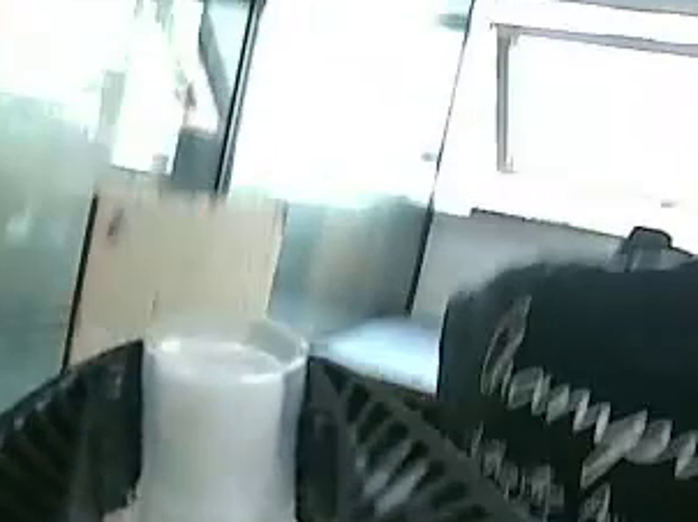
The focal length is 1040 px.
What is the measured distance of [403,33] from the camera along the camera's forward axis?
156.4 cm

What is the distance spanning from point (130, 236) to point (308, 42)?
1.270 feet

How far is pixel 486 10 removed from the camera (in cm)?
183.2

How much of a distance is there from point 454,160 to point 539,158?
153mm

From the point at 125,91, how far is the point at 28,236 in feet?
0.602

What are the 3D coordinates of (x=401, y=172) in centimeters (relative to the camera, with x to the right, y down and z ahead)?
(8.4, -14.4, 169.4)

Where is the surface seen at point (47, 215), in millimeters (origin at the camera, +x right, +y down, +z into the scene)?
(-301, -45, 1019)

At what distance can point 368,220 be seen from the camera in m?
1.630

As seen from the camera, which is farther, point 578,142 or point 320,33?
point 578,142

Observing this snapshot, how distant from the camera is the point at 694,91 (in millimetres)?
1831

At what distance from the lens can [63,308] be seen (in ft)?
3.545

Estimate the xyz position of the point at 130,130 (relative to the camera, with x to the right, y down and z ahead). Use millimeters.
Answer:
(-232, -139, 1087)

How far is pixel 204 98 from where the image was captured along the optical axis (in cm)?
118.2

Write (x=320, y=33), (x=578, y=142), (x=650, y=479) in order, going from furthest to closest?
(x=578, y=142)
(x=320, y=33)
(x=650, y=479)

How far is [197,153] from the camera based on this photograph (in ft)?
3.936

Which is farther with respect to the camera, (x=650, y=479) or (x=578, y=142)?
(x=578, y=142)

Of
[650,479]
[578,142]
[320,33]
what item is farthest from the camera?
[578,142]

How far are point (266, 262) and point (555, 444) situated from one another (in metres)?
0.654

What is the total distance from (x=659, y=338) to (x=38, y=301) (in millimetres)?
605

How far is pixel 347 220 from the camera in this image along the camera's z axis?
156.9cm

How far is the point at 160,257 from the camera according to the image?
115.6 centimetres

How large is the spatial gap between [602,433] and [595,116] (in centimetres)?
120.2
